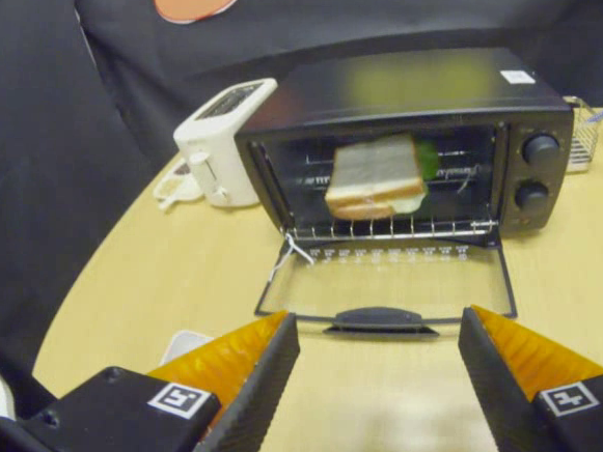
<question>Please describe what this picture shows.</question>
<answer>A gripper with orange and black fingers faces an open black toaster oven containing a sandwich, with a white toaster beside it on a light wooden table.</answer>
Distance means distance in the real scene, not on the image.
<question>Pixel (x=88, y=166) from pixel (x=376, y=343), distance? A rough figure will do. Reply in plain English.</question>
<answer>My estimate is 34 inches.</answer>
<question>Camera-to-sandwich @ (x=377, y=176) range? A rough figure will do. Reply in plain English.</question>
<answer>Somewhere near 13 inches.</answer>
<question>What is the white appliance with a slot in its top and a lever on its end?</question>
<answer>A toaster</answer>
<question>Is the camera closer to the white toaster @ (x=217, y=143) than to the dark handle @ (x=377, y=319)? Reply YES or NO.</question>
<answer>NO</answer>
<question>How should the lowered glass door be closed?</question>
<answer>Lift it gently by its dark handle and swing it upward until it shuts.</answer>
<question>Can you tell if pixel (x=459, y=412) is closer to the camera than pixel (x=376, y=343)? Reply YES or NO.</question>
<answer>YES</answer>
